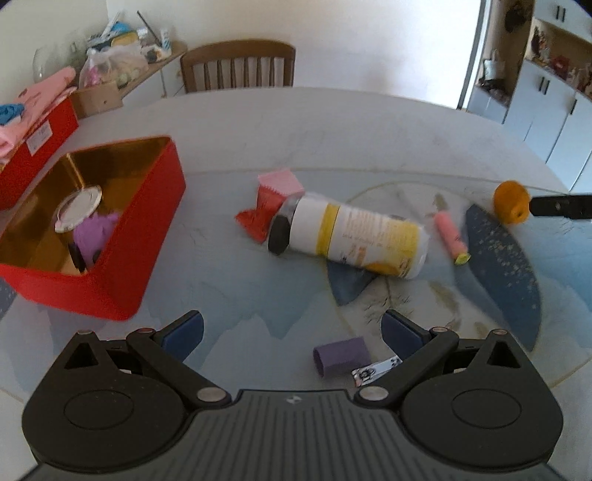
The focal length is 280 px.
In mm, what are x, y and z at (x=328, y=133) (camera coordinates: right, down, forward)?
(52, -165, 377)

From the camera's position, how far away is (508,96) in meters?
1.777

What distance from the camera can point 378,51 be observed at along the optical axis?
3.037ft

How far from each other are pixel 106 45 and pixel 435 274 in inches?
40.47

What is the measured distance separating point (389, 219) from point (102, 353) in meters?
0.200

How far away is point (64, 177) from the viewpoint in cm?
26.4

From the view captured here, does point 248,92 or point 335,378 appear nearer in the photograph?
point 335,378

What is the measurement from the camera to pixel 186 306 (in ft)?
0.668

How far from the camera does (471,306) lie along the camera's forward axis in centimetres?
20.3

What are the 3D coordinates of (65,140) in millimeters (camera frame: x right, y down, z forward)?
(-499, -235, 422)

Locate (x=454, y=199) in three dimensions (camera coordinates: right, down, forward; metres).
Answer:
(0.197, -0.057, 0.293)

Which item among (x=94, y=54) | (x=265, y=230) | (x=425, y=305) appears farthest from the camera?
(x=94, y=54)

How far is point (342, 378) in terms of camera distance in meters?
0.171

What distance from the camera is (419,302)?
20.8 centimetres

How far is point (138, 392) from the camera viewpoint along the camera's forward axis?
0.054 metres

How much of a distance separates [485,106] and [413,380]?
3099 millimetres

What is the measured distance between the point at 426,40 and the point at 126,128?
1210 millimetres

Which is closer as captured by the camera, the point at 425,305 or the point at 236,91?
the point at 425,305

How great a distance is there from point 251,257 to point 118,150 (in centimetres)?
21.2

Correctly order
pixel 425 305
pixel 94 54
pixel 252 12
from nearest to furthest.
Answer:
pixel 425 305 < pixel 94 54 < pixel 252 12

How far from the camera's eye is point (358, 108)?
44.5 cm

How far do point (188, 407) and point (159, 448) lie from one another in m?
0.020
